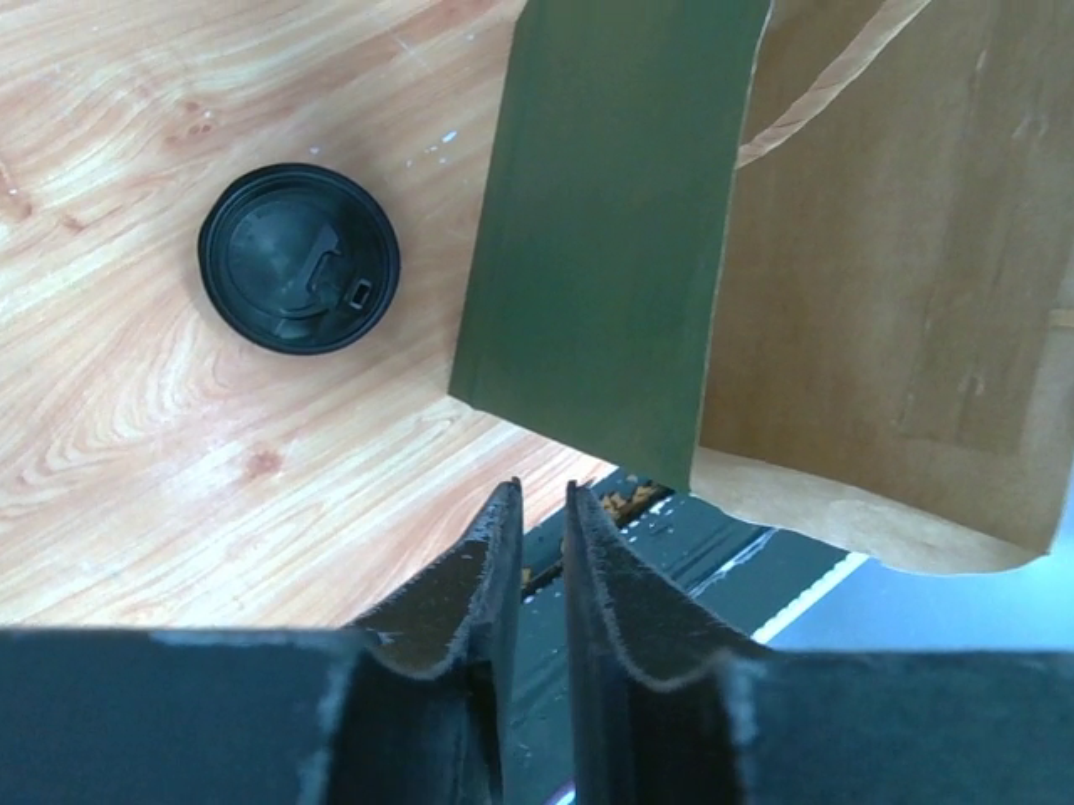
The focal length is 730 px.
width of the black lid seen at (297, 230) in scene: 0.091m
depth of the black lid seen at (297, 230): 0.356m
